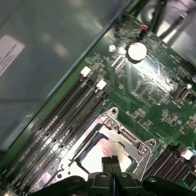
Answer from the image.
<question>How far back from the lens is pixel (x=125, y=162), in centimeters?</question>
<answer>~17.2 centimeters.</answer>
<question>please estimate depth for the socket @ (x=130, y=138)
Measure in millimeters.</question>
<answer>~173 millimeters.</answer>
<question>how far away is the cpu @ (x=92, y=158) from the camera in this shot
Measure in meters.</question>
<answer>~0.172 meters.</answer>
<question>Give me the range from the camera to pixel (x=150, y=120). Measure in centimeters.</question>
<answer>~18.0 centimeters.</answer>
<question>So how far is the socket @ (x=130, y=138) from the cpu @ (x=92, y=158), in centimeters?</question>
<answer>~4.5 centimeters.</answer>
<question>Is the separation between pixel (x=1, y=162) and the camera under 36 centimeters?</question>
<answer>Yes.</answer>
